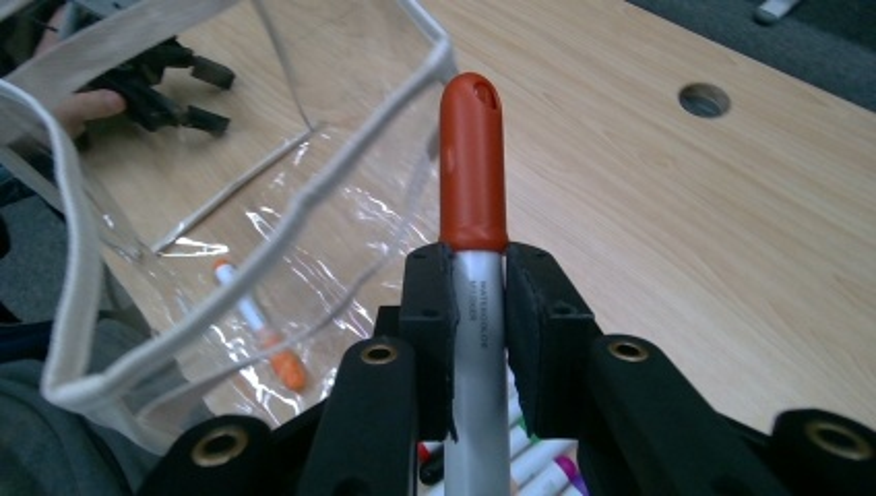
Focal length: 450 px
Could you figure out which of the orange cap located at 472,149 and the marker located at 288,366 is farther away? marker
